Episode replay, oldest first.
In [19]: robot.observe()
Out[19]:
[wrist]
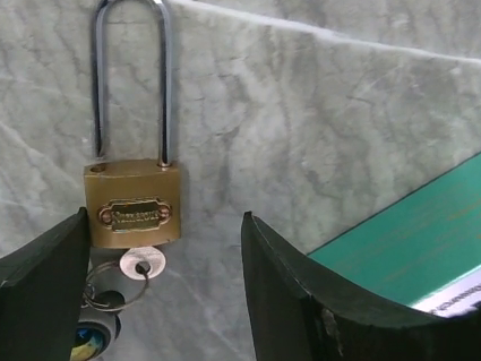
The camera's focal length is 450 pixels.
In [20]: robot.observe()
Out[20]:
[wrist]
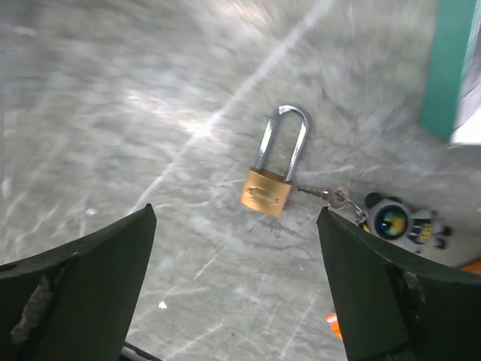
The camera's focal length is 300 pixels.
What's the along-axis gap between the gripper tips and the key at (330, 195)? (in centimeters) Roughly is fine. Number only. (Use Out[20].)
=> 4
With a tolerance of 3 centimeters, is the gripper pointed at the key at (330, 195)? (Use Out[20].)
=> No
